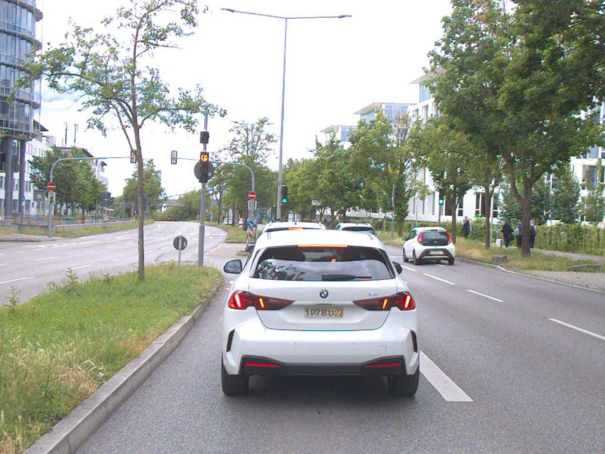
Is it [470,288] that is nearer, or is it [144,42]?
[144,42]

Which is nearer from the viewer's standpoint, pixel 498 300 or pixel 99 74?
pixel 99 74

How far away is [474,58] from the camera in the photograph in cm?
3088

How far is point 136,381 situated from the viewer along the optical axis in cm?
716

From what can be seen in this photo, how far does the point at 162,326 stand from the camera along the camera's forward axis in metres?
10.0

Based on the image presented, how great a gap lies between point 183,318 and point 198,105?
17.3 feet

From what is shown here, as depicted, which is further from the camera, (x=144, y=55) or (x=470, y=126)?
(x=470, y=126)

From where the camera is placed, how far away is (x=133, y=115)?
15510 mm

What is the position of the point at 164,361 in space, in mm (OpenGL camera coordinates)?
(-1541, -1427, -8688)

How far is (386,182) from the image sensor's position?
64810 millimetres

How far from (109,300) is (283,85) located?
2700 centimetres

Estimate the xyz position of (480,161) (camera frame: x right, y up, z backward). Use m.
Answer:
(8.64, 3.01, -37.29)

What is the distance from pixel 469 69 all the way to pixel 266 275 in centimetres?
2718

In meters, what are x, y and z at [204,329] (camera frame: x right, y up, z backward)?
(-1.46, -1.45, -11.51)

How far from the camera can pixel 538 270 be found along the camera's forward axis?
87.6 feet

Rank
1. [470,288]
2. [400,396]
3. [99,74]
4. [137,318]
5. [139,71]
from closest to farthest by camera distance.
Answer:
[400,396], [137,318], [99,74], [139,71], [470,288]

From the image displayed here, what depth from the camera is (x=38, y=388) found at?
5.93 metres

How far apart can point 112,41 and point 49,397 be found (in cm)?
1075

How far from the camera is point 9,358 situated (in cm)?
685

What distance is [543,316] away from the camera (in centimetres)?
1348

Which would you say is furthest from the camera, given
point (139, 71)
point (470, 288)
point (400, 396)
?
point (470, 288)

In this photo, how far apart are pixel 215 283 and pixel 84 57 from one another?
18.2ft

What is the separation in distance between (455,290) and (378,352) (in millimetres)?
12921
